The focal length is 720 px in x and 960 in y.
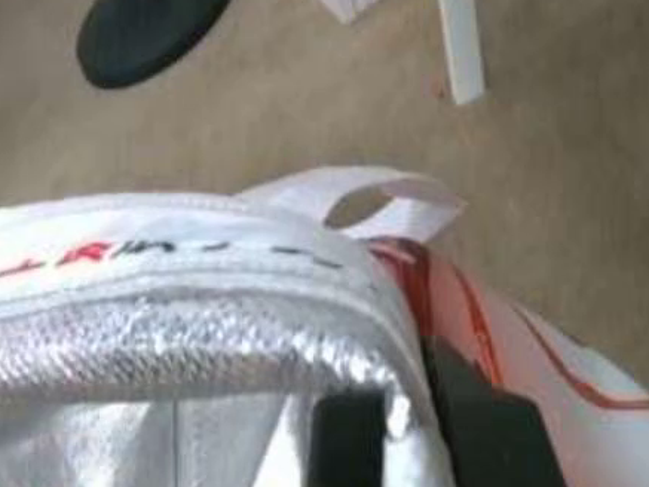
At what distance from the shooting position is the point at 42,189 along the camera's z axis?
1.473 m

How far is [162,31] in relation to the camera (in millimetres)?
1585

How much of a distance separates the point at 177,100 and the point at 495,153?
0.684 m

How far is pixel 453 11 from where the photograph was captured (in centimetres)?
110.6

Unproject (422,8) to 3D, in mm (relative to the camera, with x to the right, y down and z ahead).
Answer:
(180, -320, 1369)

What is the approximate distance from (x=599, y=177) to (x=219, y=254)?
3.174 feet

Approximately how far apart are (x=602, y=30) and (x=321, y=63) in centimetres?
50.3

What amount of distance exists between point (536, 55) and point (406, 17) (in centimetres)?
28.3

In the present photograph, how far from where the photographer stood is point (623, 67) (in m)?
1.097

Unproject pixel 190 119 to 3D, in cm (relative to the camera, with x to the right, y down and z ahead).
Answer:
(-25.8, -17.4, 143.5)

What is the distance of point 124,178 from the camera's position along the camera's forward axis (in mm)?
1394

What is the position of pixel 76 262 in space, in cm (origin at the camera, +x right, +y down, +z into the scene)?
(-4.2, 0.3, 12.3)

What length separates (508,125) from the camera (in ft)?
3.690

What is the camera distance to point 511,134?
1.109 meters

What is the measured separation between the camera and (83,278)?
119 millimetres

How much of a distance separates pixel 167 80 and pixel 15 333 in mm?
1478

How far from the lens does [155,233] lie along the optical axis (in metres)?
0.128
